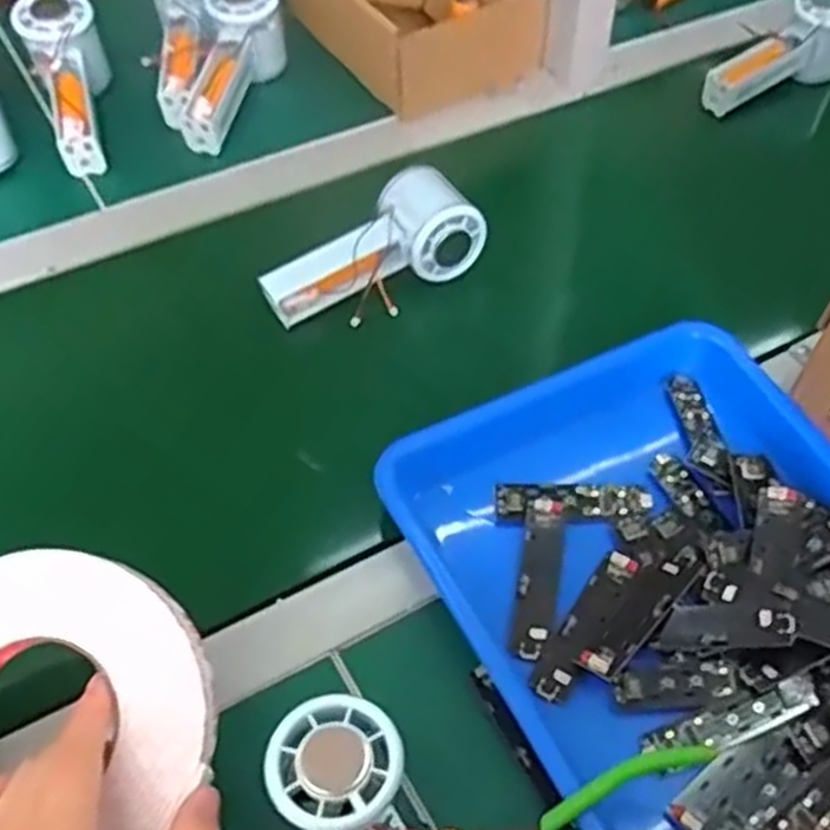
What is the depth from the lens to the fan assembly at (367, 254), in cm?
58.1
